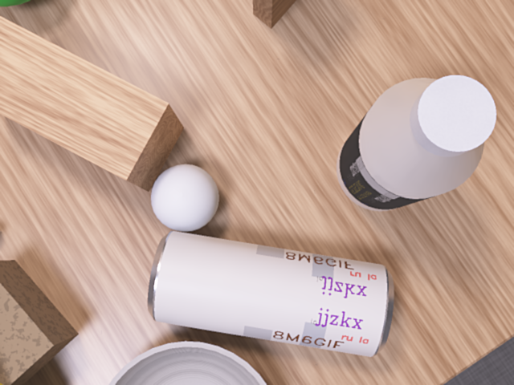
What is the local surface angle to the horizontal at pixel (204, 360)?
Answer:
approx. 44 degrees
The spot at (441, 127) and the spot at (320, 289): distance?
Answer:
approx. 0.13m
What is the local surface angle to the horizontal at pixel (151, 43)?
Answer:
approx. 0 degrees
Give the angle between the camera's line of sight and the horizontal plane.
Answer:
approx. 84 degrees
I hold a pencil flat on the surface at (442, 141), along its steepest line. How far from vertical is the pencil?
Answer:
approx. 90 degrees
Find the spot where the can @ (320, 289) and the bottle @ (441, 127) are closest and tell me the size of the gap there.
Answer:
approx. 0.03m
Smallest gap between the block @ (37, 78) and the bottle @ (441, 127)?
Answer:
approx. 0.10m
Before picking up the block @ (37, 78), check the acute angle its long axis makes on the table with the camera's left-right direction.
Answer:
approx. 28 degrees
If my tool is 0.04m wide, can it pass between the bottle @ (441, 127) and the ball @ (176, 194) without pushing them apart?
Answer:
yep
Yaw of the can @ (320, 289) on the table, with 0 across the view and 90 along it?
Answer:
approx. 9 degrees
